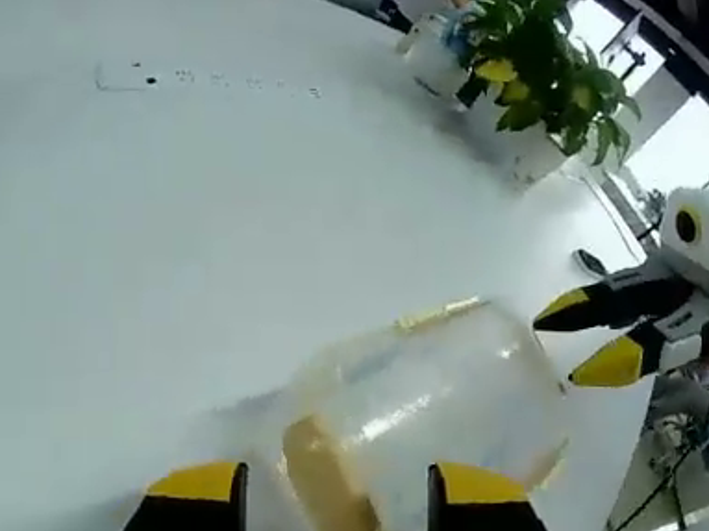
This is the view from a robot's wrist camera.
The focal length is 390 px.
### i need the depth for the point at [161, 191]
Answer in a sentence.
The camera is 24.6 centimetres from the point at [161, 191].

### depth of the point at [334, 215]
Answer in a sentence.
That's 32.8 centimetres.

### Determine the distance from the point at [169, 224] to the point at [334, 215]. Answer in a sentence.
They're about 14.0 centimetres apart.

### What's the depth of the point at [169, 224] in this frame? Tell me briefly.
Somewhere near 23.4 centimetres.

### The point at [161, 191] from the point at [410, 49], distance? Tell me briefly.
Estimated: 75.2 centimetres.

### What distance separates the point at [363, 61] from the camera? Answer in a sentence.
The depth is 65.2 centimetres.

